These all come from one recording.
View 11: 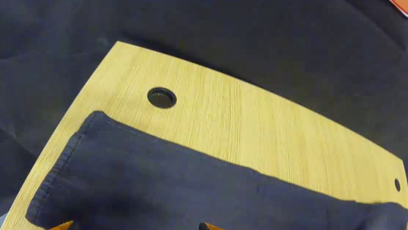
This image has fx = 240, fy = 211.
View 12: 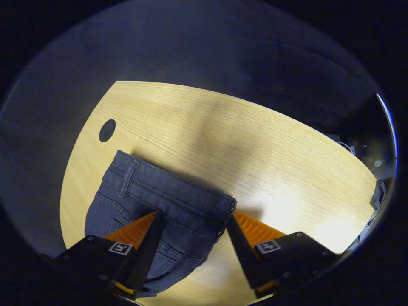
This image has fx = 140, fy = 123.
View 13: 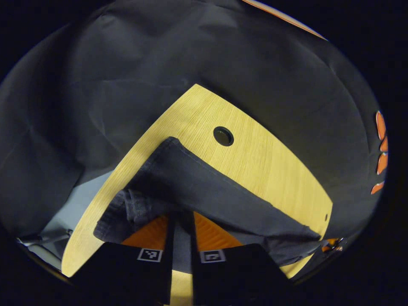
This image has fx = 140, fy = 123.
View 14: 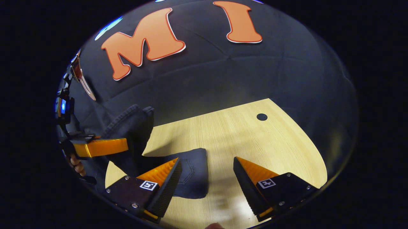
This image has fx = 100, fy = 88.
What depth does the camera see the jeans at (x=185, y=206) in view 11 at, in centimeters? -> approximately 31.8 centimeters
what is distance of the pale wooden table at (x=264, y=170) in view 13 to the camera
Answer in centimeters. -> approximately 36.5 centimeters
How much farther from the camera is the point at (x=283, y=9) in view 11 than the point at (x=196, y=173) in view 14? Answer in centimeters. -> 12.7 centimeters
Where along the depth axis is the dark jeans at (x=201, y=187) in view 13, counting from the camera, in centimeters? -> approximately 25.3 centimeters
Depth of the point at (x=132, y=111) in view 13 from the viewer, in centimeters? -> approximately 48.4 centimeters
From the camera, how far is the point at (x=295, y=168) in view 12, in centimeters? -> approximately 15.1 centimeters
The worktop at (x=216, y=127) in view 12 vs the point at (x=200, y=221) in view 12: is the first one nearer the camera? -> no
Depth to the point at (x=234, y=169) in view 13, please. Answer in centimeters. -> approximately 31.6 centimeters
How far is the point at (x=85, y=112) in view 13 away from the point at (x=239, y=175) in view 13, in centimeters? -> approximately 57.9 centimeters
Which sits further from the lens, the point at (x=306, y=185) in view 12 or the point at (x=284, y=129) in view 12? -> the point at (x=284, y=129) in view 12
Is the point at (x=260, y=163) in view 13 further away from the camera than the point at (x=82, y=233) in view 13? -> yes
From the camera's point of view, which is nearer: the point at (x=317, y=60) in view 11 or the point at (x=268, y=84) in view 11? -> the point at (x=317, y=60) in view 11
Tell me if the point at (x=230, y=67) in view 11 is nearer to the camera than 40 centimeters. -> no
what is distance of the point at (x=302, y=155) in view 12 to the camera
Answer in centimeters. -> approximately 15.3 centimeters
